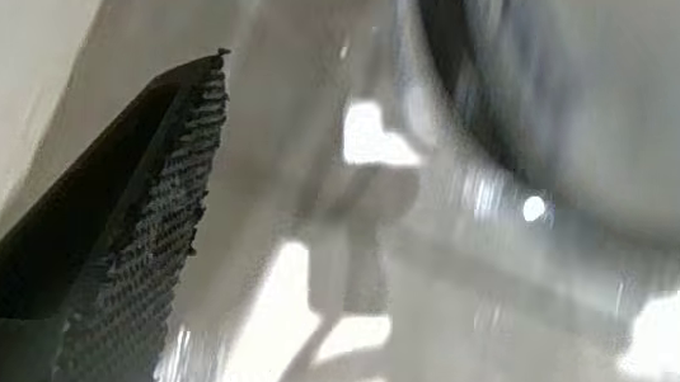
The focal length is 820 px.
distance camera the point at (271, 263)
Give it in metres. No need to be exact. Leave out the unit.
0.31
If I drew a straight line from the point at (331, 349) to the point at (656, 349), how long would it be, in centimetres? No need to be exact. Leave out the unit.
12
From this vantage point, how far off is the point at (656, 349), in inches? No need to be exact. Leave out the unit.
12
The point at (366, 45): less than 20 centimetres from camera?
No
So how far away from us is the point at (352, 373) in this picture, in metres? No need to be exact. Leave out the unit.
0.31
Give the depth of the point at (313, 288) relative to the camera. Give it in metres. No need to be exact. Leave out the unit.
0.31
